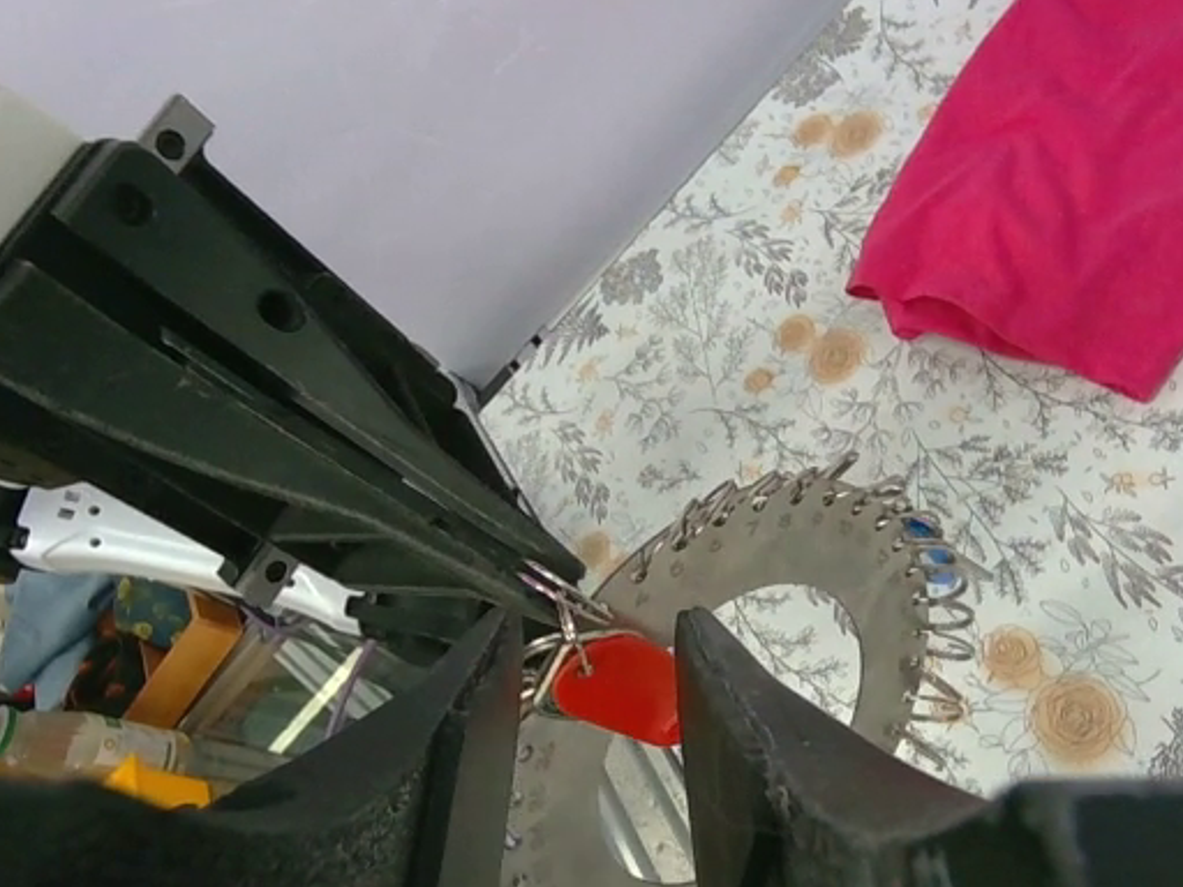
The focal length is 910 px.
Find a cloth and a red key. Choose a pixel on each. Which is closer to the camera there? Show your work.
Cloth: at (1082, 197), depth ≈ 48.0 cm
Red key: at (625, 694), depth ≈ 17.8 cm
Comparison: 17.8 < 48.0
Answer: red key
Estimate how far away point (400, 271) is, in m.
0.763
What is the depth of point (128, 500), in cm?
20.0
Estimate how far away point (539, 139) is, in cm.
73.9
